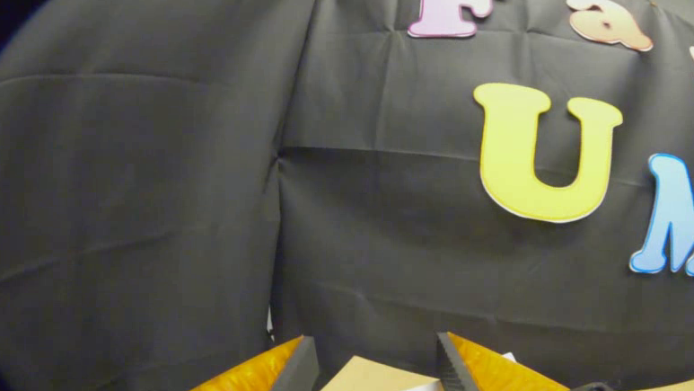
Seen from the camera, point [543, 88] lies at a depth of fifty-one centimetres.
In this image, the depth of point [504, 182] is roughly fifty-six centimetres.
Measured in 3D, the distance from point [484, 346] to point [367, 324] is thirty-three centimetres.
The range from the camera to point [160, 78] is fifty-one centimetres.
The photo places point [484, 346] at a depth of fifty-eight centimetres.
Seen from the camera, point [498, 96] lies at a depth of fifty-six centimetres.
